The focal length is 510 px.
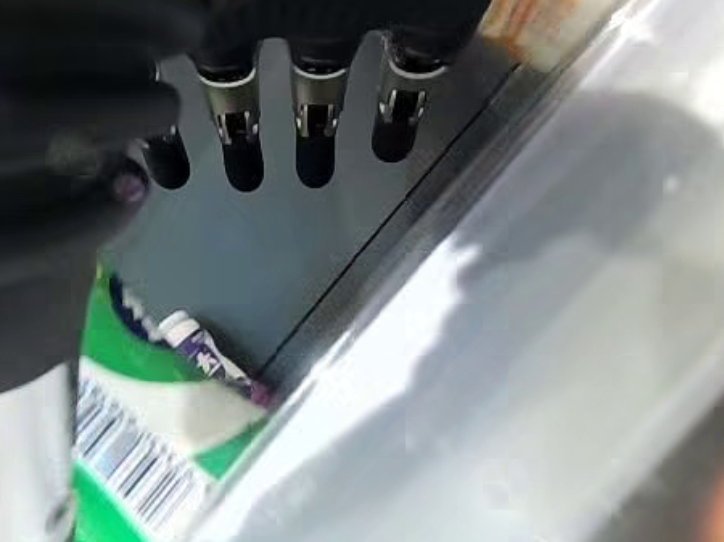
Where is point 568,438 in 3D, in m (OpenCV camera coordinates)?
(0.057, 0.047, 0.158)

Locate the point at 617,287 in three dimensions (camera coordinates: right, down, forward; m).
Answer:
(0.069, 0.004, 0.156)

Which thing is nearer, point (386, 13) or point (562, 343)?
point (386, 13)

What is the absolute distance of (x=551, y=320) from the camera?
0.156 meters

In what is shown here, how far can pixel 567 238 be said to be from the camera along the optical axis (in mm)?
155

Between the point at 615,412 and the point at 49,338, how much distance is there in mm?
150

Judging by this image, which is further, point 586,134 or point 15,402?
point 586,134

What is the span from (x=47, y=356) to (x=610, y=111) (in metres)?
0.153

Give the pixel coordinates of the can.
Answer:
(166, 436)

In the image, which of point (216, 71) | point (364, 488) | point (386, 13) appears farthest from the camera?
point (364, 488)

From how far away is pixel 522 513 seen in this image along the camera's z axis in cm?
15.9

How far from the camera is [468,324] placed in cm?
15.5

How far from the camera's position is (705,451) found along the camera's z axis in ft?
0.523

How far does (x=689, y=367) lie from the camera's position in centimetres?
15.8

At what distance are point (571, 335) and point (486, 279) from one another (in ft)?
0.091

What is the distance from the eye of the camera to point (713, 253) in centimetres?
15.6

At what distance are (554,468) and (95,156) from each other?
0.150 metres

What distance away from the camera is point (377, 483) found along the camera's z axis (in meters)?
0.154
